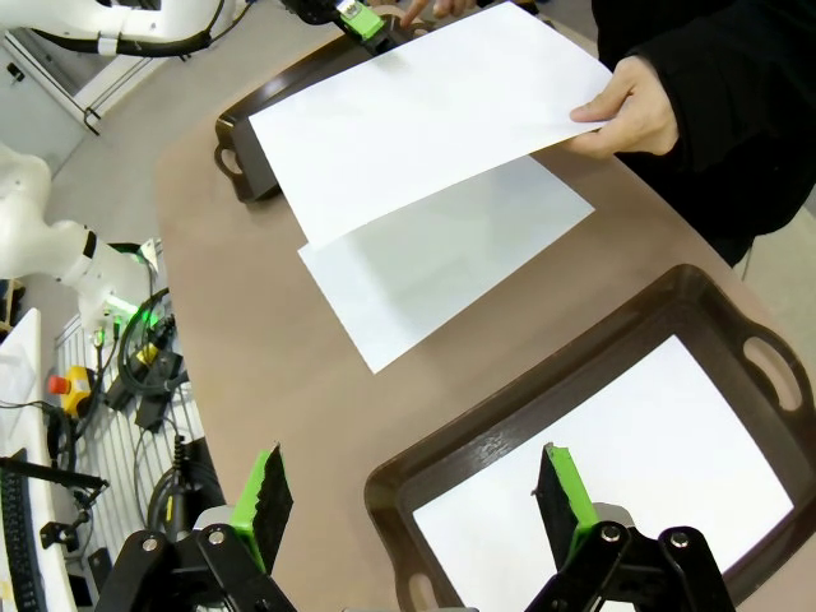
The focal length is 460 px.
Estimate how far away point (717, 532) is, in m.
0.307
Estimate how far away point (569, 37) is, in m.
1.875
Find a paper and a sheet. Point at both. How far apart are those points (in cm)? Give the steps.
Paper: at (661, 449), depth ≈ 35.5 cm
Sheet: at (398, 277), depth ≈ 51.6 cm
Offset across the image ≈ 28.5 cm
Depth offset = 51.6 - 35.5 = 16.1 cm
Straight-line distance = √(offset across the image² + depth offset²) = √(28.5² + 16.1²) = 32.7 cm
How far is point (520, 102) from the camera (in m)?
0.358
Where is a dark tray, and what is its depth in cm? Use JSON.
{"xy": [684, 305], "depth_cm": 39.6}
